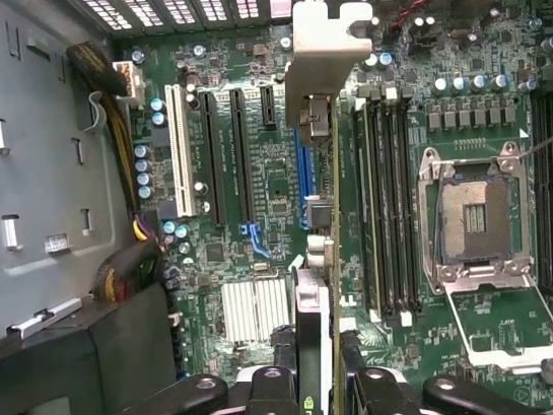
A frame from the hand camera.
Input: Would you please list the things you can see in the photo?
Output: I can see a circuit board with slots, a processor socket with a metal frame, a white heatsink, bundled cables, an upright card with a metal bracket, and black gripper fingers.
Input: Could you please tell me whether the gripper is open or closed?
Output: The gripper looks closed around a thin, upright card.
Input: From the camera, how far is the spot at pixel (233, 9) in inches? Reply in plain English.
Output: 9.9 inches, roughly.
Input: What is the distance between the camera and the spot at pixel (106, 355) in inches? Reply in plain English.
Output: About 6.9 inches from the camera.
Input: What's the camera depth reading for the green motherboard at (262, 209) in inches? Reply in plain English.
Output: That's 11.0 inches.
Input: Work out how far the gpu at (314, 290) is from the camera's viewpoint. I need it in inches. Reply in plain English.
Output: 5.4 inches or so.
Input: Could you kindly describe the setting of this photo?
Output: It shows the inside of an open computer case with grey metal panels.
